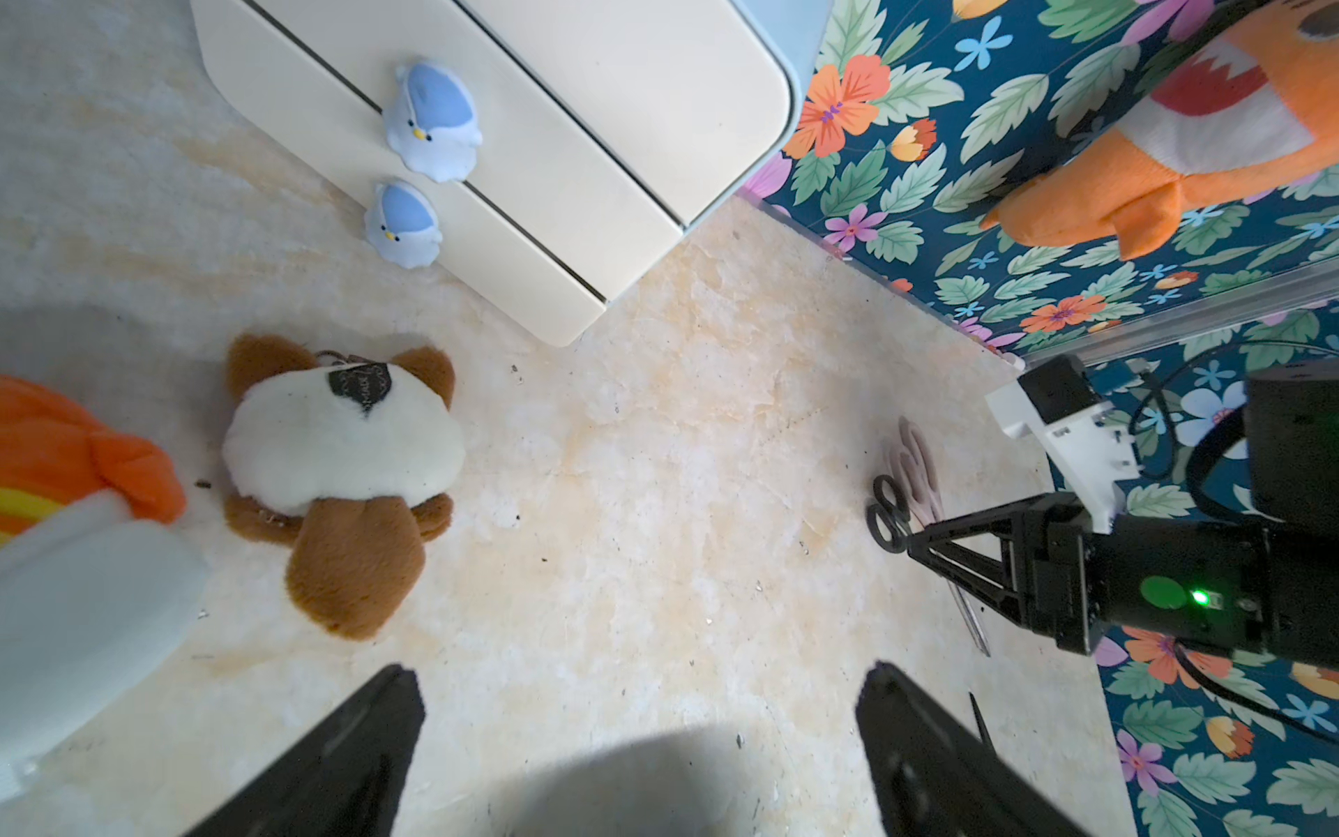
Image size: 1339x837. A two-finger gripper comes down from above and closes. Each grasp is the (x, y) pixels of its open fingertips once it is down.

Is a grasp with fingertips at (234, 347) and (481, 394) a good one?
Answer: No

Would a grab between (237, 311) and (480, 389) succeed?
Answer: No

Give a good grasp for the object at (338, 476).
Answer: [[192, 473], [469, 497]]

